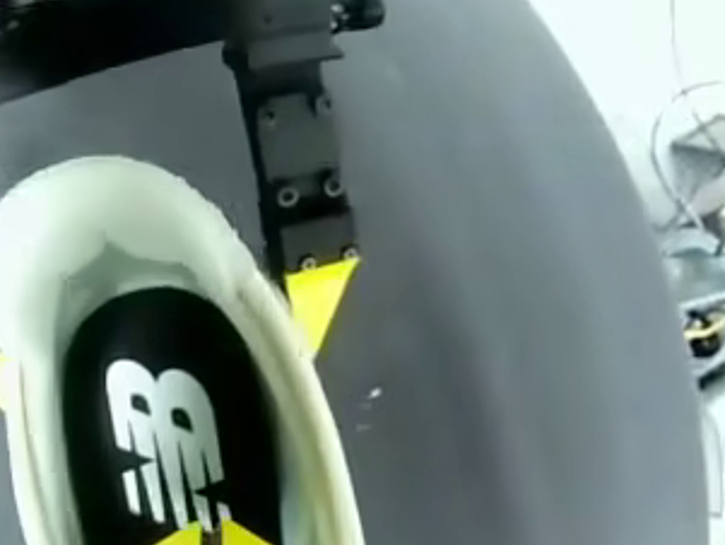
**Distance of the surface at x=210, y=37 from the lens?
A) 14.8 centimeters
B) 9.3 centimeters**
B

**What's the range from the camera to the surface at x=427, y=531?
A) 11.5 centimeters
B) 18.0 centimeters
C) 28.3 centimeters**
B

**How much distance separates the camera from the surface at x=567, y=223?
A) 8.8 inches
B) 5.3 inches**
A

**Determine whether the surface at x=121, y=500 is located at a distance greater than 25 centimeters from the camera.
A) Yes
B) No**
B

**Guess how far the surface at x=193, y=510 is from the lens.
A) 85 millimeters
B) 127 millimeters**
B

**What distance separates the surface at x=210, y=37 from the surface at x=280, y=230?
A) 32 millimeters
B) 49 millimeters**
B

